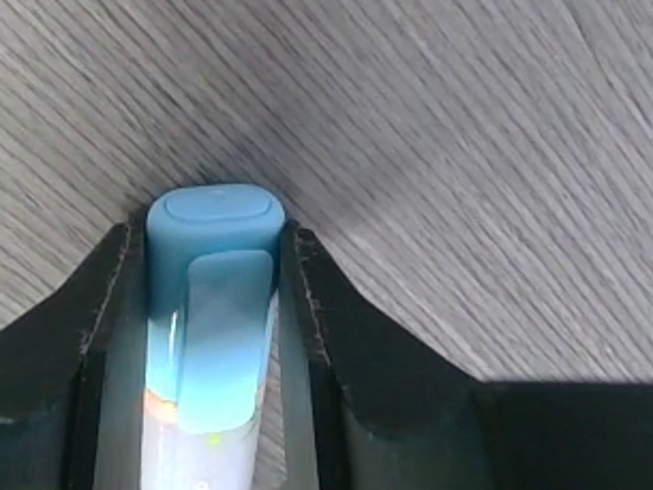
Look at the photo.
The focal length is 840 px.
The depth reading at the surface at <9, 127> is thirteen centimetres.
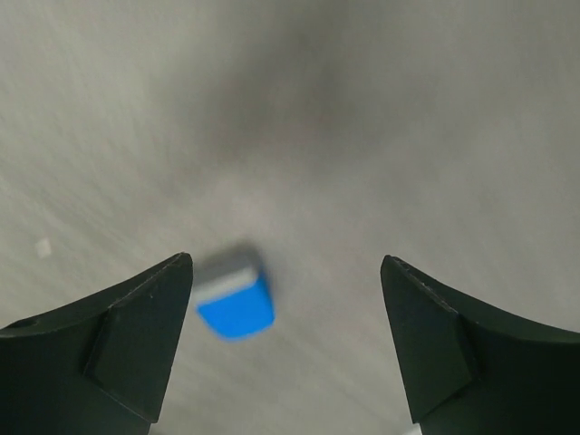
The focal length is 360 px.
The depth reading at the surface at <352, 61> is eighteen centimetres.
